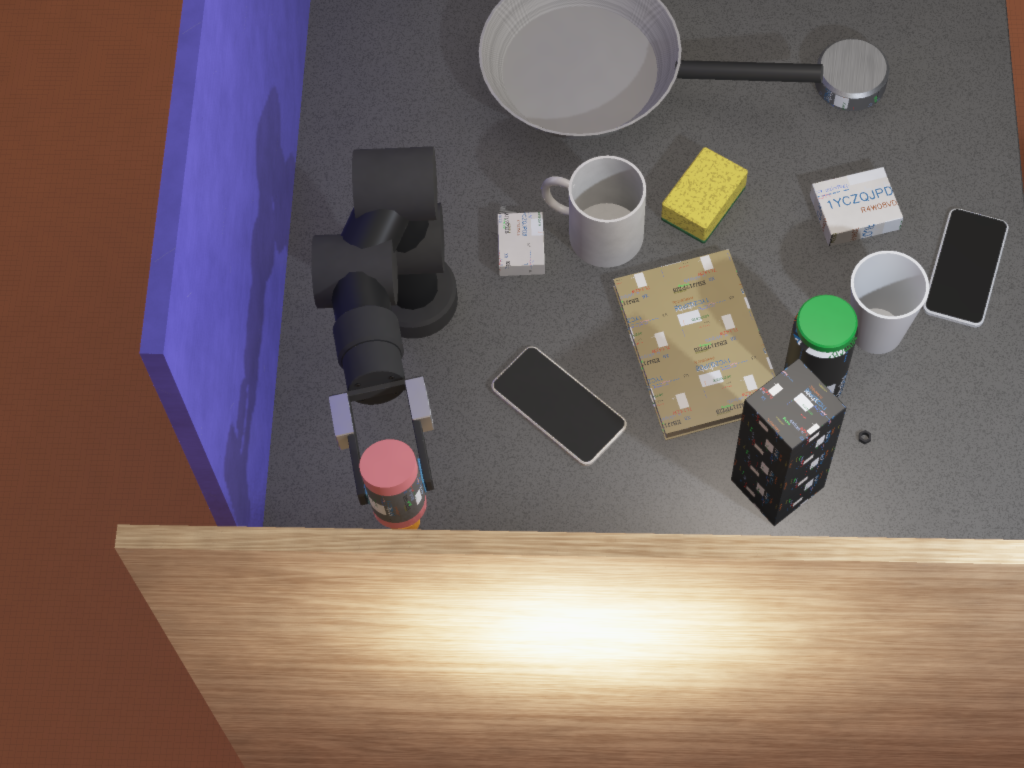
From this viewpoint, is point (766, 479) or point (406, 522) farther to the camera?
point (766, 479)

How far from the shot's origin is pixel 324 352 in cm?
226.5

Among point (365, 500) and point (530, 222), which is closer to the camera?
point (365, 500)

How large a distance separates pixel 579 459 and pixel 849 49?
60.8 cm

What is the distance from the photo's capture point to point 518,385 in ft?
7.316

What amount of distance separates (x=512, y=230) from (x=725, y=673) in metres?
0.666

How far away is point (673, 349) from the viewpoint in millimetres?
2232

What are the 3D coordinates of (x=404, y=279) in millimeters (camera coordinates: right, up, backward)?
(-117, 114, -2182)

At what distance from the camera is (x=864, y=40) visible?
7.825 feet

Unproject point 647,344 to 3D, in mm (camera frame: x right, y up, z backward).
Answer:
(151, 44, -2235)

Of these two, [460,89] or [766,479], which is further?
[460,89]

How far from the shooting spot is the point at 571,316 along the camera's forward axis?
227.4 cm

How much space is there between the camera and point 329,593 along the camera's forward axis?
1672 millimetres

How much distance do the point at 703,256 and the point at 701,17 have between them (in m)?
0.343

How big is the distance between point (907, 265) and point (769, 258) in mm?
181

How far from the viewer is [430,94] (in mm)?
2409

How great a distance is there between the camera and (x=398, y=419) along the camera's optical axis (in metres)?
2.226
